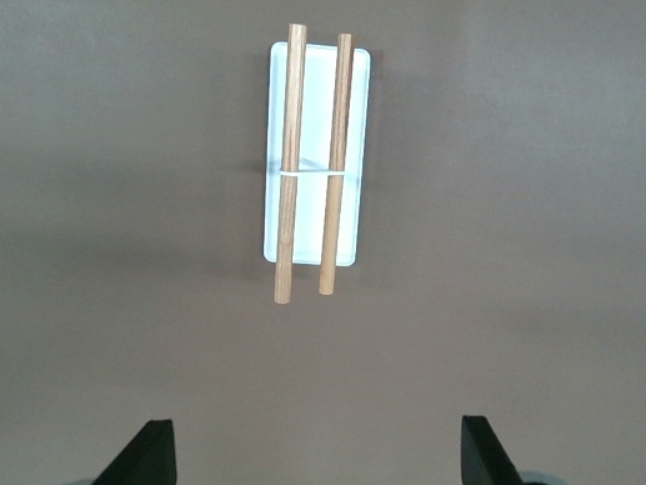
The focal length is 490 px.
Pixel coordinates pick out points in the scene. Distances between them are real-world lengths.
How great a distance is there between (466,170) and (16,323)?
0.559m

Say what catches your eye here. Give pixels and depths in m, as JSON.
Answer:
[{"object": "rack", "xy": [314, 158], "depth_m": 0.543}]

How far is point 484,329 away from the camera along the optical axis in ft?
1.944

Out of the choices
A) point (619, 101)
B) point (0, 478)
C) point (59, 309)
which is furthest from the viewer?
point (0, 478)

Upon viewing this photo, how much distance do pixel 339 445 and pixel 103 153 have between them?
0.458m

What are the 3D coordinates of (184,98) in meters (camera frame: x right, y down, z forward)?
(-0.149, -0.156, 0.531)

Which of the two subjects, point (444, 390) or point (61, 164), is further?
point (444, 390)

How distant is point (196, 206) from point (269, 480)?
374 mm

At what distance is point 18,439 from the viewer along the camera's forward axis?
0.629 meters

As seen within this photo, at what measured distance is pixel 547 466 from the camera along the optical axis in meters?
0.639

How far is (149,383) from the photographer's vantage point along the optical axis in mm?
611

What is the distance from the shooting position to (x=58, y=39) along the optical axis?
51.8 cm

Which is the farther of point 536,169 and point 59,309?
point 59,309

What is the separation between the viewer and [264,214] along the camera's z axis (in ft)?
1.838

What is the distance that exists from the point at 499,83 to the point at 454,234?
6.95 inches

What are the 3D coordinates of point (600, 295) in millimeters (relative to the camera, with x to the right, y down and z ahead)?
(346, 66, 582)

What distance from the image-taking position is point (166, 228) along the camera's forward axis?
565 millimetres

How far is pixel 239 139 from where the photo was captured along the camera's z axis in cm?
54.1
